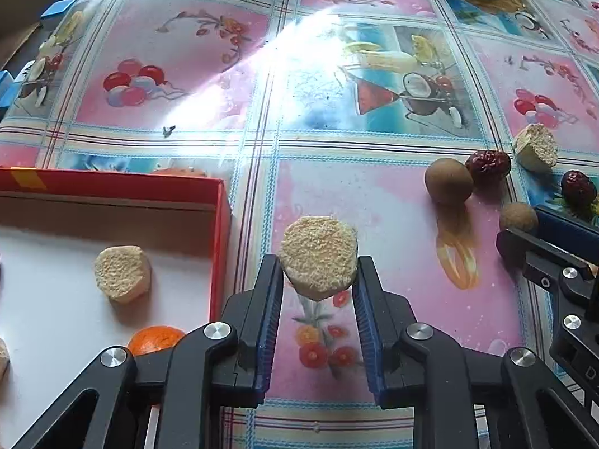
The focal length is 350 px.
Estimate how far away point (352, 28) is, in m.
0.259
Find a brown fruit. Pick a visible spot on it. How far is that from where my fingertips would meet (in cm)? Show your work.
Where the fingertips would meet: pixel (315, 275), depth: about 13.1 cm
Brown fruit: pixel (448, 180), depth: about 16.3 cm
Forward = object depth - fingertip depth = 16.3 - 13.1 = 3.2 cm
Right of the fingertips: about 6.6 cm
Down from the fingertips: about -3.8 cm
Total distance = sqrt(forward^2 + right^2 + down^2) = sqrt(3.2^2 + 6.6^2 + (-3.8)^2) = 8.3 cm
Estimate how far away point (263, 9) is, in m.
0.261
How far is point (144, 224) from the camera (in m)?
0.161
